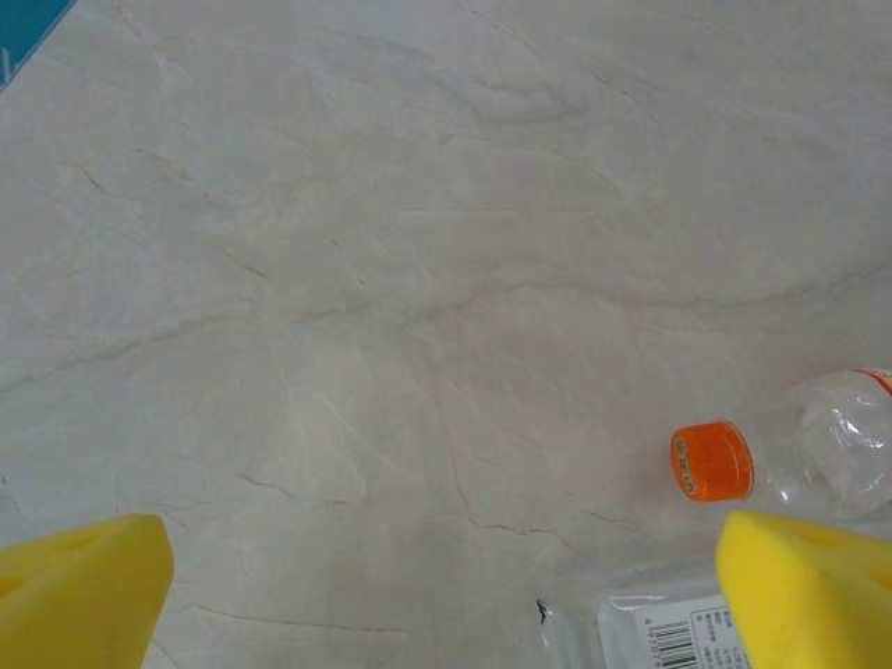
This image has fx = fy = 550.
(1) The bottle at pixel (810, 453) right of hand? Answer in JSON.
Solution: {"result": true}
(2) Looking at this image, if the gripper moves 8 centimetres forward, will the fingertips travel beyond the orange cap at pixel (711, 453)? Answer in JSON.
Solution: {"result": false}
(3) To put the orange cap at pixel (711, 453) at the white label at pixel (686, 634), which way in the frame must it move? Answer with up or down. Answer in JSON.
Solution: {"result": "down"}
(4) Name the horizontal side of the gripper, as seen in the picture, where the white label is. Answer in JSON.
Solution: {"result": "right"}
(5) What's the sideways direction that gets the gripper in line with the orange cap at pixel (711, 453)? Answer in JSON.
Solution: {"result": "right"}
